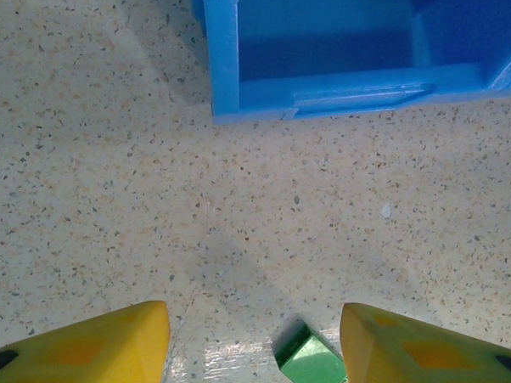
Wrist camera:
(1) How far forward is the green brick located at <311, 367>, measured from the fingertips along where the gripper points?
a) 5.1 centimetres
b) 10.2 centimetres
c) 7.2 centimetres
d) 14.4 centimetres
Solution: c
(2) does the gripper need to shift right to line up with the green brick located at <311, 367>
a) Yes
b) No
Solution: a
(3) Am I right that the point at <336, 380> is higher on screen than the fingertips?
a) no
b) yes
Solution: a
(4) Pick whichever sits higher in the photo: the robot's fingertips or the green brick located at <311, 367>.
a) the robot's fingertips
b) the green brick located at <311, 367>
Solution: a
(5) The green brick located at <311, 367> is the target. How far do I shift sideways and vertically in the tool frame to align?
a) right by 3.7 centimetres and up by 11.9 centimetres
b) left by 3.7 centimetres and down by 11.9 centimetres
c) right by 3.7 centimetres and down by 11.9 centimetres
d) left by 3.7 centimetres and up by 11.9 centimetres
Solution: c
